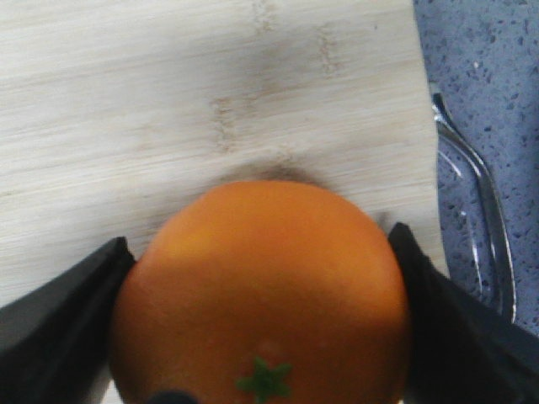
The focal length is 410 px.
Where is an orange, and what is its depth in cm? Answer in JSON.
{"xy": [272, 273], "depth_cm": 8.5}
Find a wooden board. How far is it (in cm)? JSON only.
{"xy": [139, 104], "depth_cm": 14.0}
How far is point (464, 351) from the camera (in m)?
0.076
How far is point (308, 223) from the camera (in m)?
0.093
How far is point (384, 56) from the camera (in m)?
0.140
